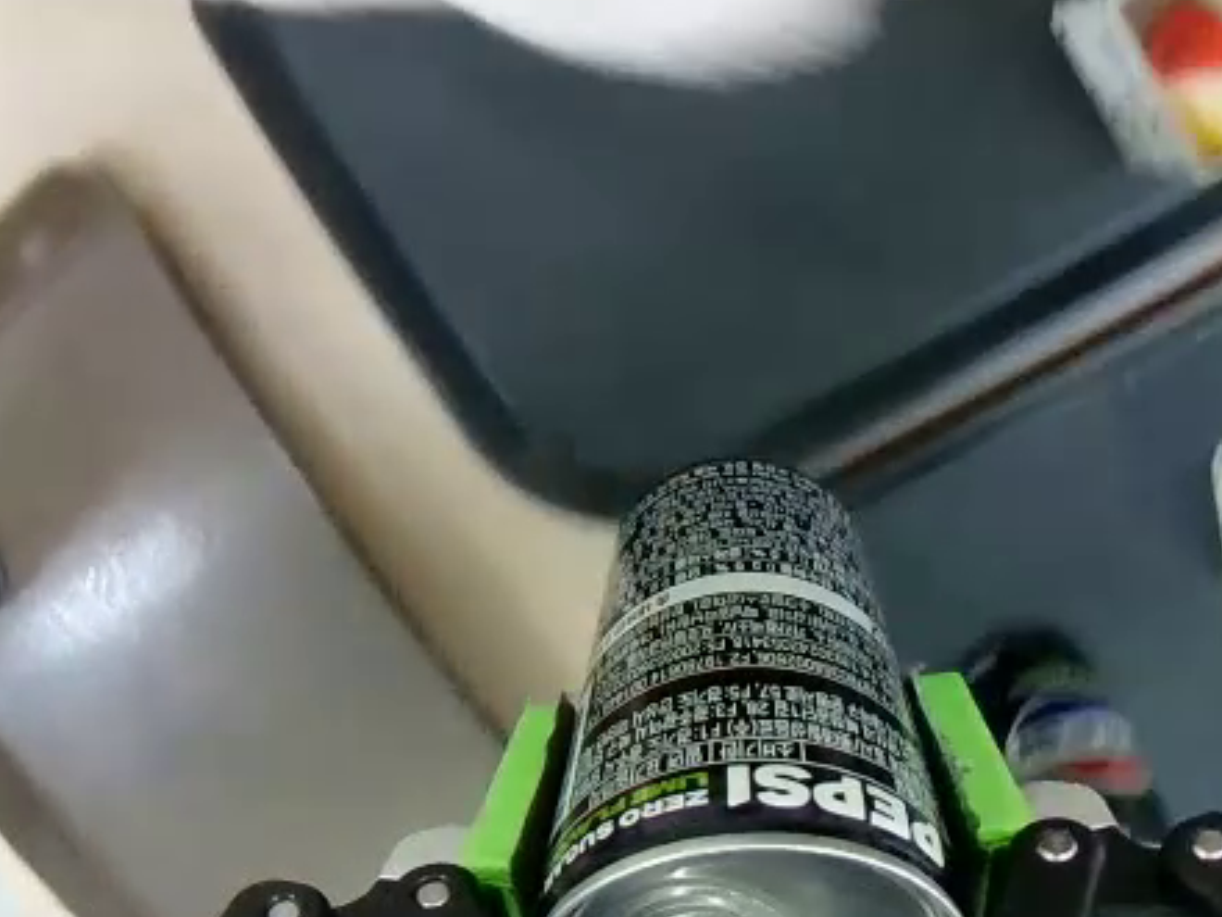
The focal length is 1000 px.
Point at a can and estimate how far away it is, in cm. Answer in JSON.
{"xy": [748, 910], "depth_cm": 9.5}
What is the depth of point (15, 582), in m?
0.35
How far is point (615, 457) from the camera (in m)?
0.31
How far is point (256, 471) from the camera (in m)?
0.32
